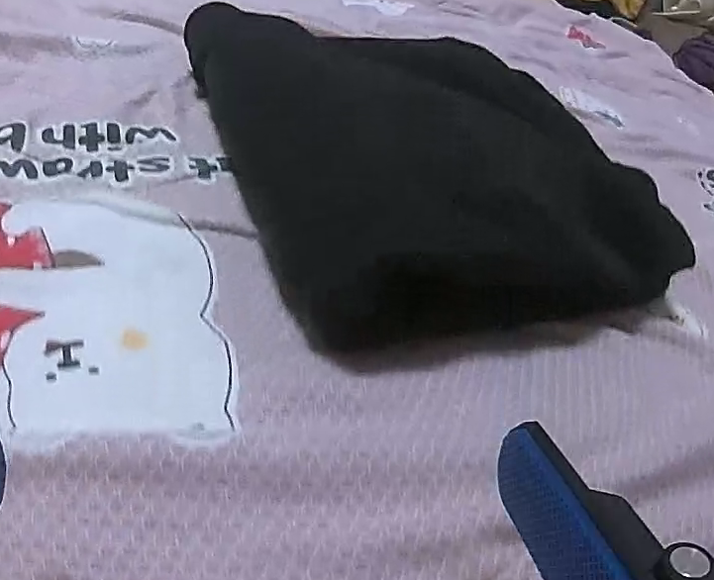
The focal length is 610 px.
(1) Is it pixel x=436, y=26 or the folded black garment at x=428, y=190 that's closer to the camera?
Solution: folded black garment at x=428, y=190
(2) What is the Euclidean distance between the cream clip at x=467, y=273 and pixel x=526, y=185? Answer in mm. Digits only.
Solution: Not in this picture.
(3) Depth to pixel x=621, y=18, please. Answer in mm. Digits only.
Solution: 1704
